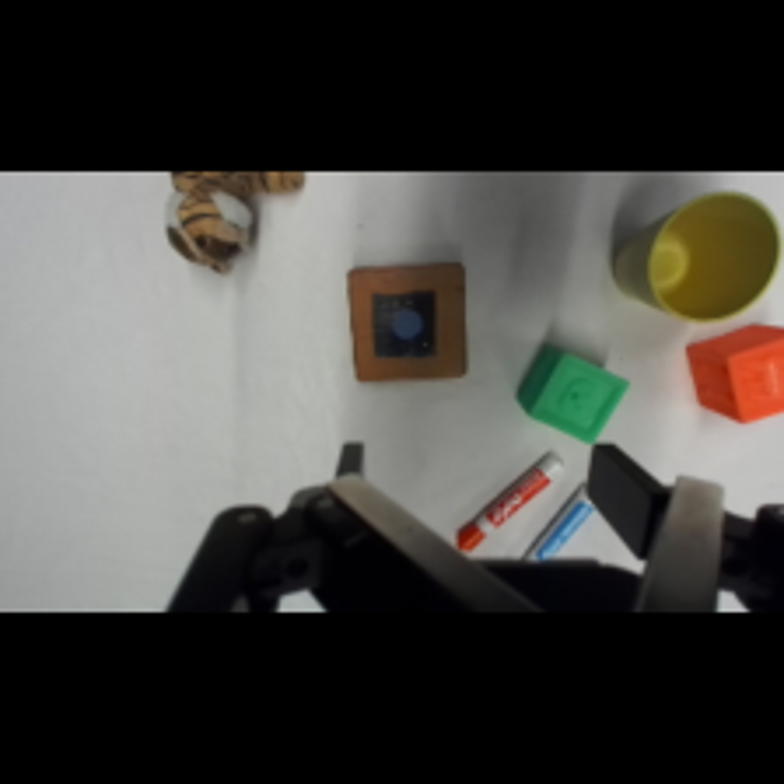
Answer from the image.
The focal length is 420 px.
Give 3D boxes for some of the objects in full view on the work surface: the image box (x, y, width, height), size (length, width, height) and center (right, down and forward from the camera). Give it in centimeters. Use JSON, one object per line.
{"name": "green cube block", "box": [518, 346, 112, 98], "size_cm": [6.2, 5.6, 4.8], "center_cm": [14.0, -0.1, 34.3]}

